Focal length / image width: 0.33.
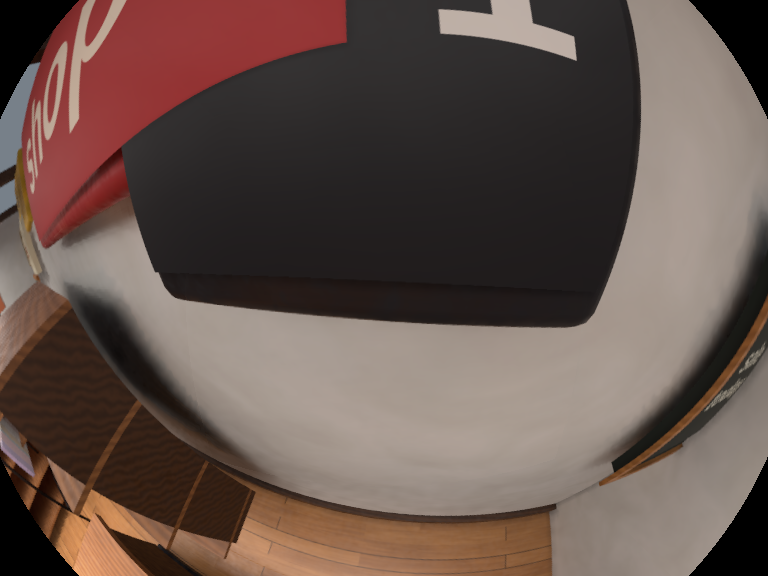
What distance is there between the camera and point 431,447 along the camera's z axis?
565 mm

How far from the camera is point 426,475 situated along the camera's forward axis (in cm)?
71.9

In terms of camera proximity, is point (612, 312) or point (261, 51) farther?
point (612, 312)

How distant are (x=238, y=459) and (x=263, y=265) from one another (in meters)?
1.847

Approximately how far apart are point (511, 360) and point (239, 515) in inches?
59.91

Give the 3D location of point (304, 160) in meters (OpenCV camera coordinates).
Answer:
(-0.044, -0.070, 0.122)

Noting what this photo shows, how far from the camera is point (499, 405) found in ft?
1.401

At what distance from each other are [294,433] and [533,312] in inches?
29.70

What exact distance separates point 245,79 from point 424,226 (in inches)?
5.54

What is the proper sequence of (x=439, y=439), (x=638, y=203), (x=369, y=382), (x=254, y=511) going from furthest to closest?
1. (x=254, y=511)
2. (x=439, y=439)
3. (x=369, y=382)
4. (x=638, y=203)

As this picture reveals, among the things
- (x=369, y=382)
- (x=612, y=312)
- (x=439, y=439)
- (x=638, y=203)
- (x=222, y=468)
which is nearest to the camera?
(x=638, y=203)

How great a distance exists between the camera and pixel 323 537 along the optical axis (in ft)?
4.343

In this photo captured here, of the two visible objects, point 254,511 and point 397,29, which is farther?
point 254,511

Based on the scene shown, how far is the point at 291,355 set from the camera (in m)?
0.427

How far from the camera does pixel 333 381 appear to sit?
44.9 centimetres

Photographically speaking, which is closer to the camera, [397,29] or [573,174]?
[397,29]

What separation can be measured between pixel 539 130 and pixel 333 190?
0.116 metres

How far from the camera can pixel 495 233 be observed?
0.423 ft

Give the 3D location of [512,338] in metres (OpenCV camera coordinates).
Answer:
(0.188, 0.074, 0.333)

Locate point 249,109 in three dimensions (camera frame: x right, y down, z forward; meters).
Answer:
(-0.078, -0.104, 0.107)

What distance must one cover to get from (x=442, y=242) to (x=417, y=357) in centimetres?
27.6

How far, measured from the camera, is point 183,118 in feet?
0.355

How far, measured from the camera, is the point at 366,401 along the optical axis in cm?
47.1
